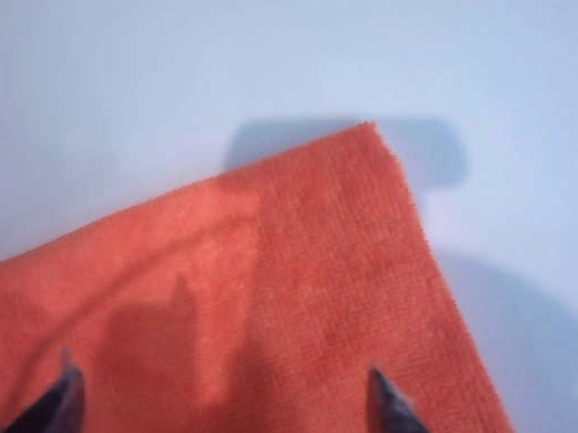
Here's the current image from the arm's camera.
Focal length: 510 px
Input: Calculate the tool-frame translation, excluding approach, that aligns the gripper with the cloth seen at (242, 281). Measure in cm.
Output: 0.2 cm to the left; 3.9 cm down
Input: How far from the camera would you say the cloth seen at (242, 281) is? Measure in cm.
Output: about 17.3 cm
